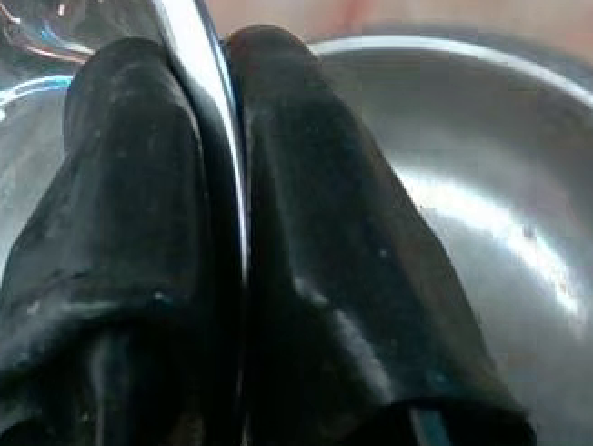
1. depth of the plate at (x=552, y=233)
Roughly is fine.
15 cm
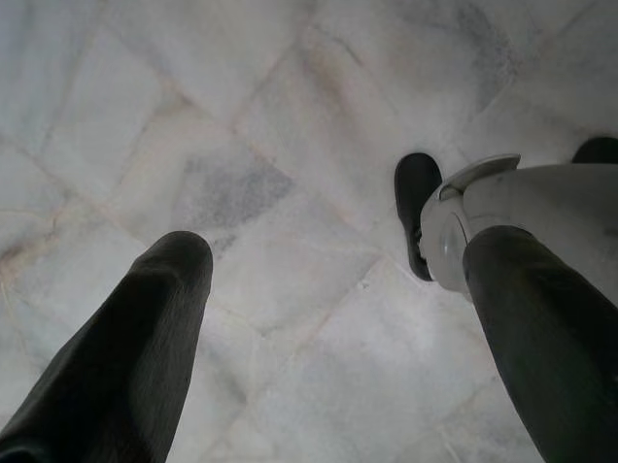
2. depth of the floor at (x=288, y=94)
Roughly is fine.
59 cm
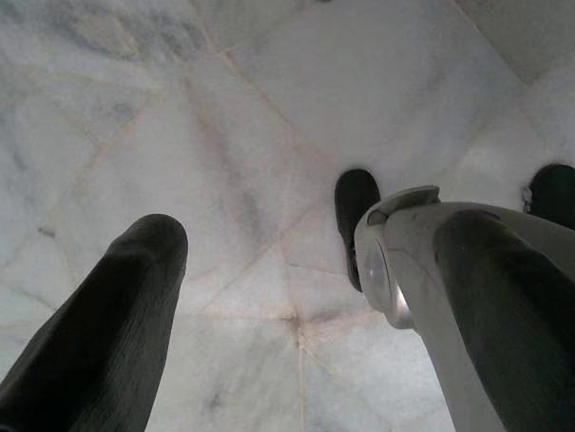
3. depth of the floor at (x=215, y=127)
Roughly is fine.
59 cm
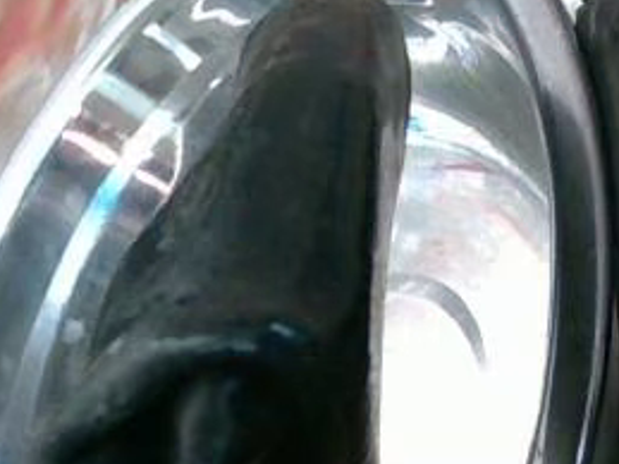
4. depth of the point at (x=426, y=237)
Roughly is fine.
15 cm
